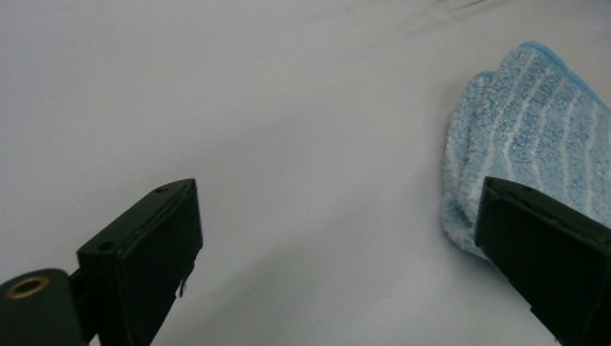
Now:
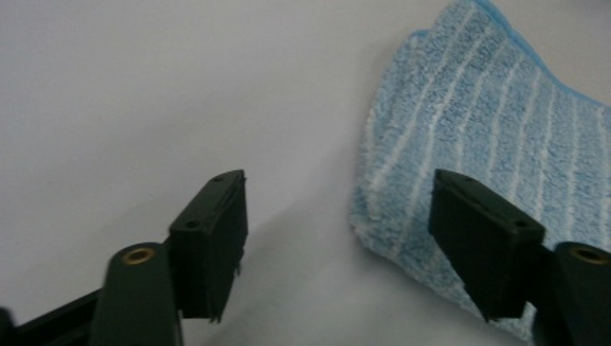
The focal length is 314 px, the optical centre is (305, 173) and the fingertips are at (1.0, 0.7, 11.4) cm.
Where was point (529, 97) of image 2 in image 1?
[590, 126]
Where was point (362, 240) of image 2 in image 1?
[461, 242]
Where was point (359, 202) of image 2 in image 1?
[452, 212]
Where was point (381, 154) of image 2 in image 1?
[472, 172]
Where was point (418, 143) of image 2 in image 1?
[500, 163]
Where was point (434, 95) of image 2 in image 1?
[504, 125]
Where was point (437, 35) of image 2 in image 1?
[504, 75]
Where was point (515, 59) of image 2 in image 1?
[573, 95]
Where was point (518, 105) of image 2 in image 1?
[580, 133]
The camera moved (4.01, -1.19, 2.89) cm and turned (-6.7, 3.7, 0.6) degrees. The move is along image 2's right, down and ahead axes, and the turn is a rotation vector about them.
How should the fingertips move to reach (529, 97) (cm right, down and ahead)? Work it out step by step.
In image 1: (590, 126)
Lens distortion: small
Corrected for the turn = (590, 126) rotated by (6.7, -3.7, -0.6) degrees = (561, 88)
Parallax in x = 561 - 529 = 32 px
Pixels from centre = 561 - 305 = 256 px
Depth = (focal length * move right - pixels from centre * move ahead) / parallax = (314 * 4.01 - 256 * 2.89) / 32 = (1259.14 - 739.84) / 32 = 519.3 / 32 = 16.2 cm
Right of the camera: about 11.7 cm
Down from the camera: about -4.0 cm
Offset = (right, down, depth) - fingertips = (11.7, -4.0, 16.2) - (1.0, 0.7, 11.4) = (10.7, -4.7, 4.8) cm
Between the fingers? no
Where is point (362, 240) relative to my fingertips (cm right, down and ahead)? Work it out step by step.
In image 1: (461, 242)
Lens distortion: small
Corrected for the turn = (461, 242) rotated by (6.7, -3.7, -0.6) degrees = (434, 201)
Parallax in x = 434 - 362 = 72 px
Pixels from centre = 434 - 305 = 129 px
Depth = (focal length * move right - pixels from centre * move ahead) / parallax = (314 * 4.01 - 129 * 2.89) / 72 = (1259.14 - 372.81) / 72 = 886.33 / 72 = 12.3 cm
Right of the camera = (x - centre x) * depth / focal length = (362 - 305) * 12.3 / 314 = 2.2 cm
Down from the camera = (y - centre y) * depth / focal length = (240 - 173) * 12.3 / 314 = 2.6 cm
Offset = (right, down, depth) - fingertips = (2.2, 2.6, 12.3) - (1.0, 0.7, 11.4) = (1.2, 1.9, 0.9) cm
Between the fingers? no
